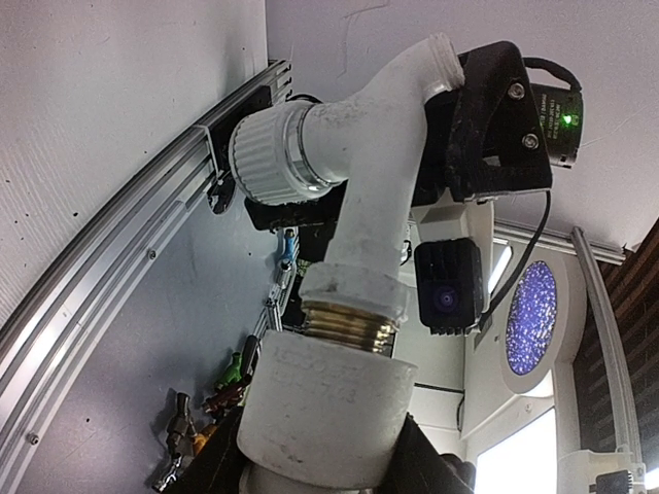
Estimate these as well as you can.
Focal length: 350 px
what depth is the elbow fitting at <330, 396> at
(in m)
0.065
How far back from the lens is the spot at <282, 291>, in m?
0.936
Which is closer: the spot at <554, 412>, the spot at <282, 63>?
spot at <282, 63>
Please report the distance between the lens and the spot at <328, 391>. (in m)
0.066
